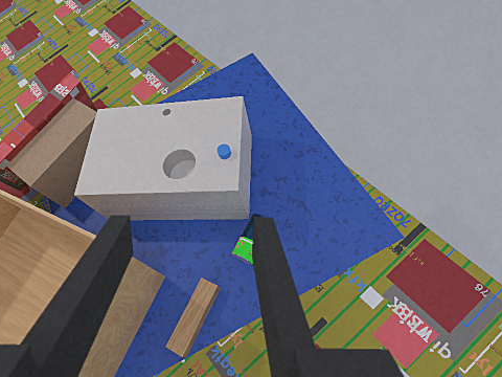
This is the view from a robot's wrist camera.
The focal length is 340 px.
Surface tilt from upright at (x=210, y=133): 90°
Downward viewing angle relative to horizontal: 63°
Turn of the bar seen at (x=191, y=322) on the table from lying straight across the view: 65°
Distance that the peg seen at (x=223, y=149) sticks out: 0.8 centimetres
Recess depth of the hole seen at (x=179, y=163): 2.4 centimetres
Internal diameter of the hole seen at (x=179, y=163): 3.6 centimetres
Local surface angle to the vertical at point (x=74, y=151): 0°
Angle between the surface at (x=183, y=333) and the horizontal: 0°
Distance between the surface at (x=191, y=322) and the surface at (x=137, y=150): 19.0 centimetres
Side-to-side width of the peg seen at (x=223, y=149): 1.4 centimetres
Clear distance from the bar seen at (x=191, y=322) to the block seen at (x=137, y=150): 7.1 centimetres
